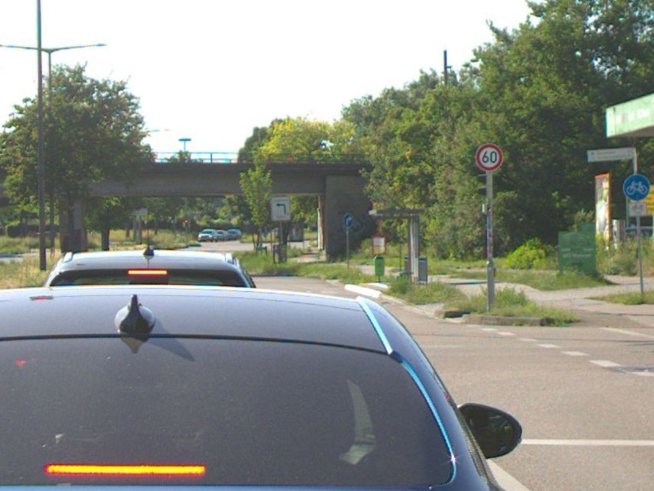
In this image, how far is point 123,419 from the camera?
4845 millimetres

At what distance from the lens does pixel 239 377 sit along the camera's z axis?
5.04 metres

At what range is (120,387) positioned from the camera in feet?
15.6

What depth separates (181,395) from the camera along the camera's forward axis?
4986 mm

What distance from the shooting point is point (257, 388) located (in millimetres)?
5214

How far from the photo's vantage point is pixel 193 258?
624 inches

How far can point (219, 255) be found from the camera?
16329 mm

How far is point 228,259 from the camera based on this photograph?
52.3ft

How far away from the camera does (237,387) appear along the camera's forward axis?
519 centimetres
